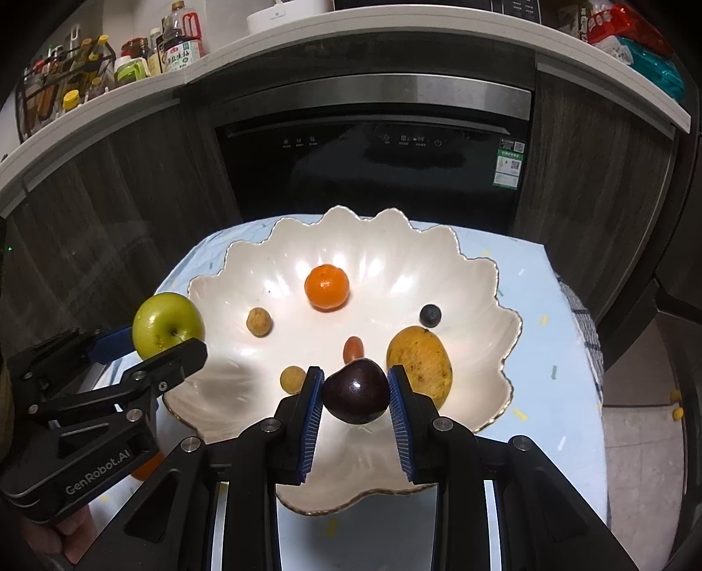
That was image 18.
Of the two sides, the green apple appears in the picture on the left.
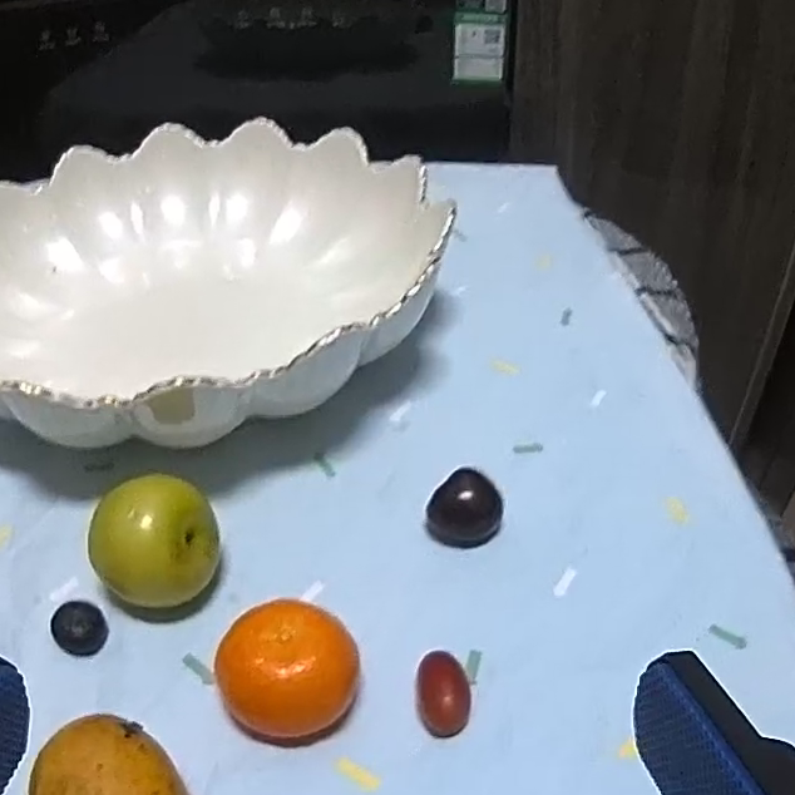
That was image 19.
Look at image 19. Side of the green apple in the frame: left.
